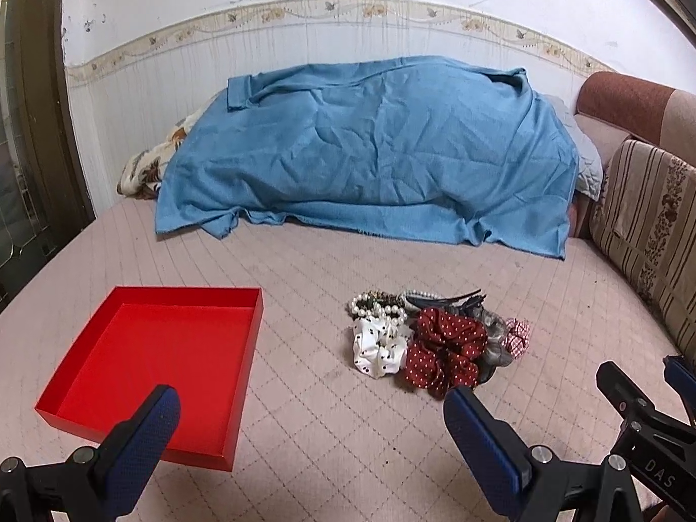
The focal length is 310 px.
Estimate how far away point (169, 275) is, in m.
0.489
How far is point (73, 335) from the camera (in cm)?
36.8
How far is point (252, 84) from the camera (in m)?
0.741
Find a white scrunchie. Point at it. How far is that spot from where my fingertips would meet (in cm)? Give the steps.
Where the fingertips would meet: pixel (313, 378), depth ~ 13.1 cm
White scrunchie: pixel (379, 345), depth ~ 34.1 cm
Ahead = object depth - fingertip depth = 34.1 - 13.1 = 21.0 cm
Right of the fingertips ~ 7.4 cm
Down from the fingertips ~ 1.9 cm
Straight-line distance = sqrt(ahead**2 + right**2 + down**2) = sqrt(21.0**2 + 7.4**2 + 1.9**2) = 22.3 cm
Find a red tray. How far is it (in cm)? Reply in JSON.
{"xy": [190, 340], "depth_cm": 36.6}
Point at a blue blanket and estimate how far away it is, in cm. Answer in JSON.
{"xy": [427, 148], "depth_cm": 53.6}
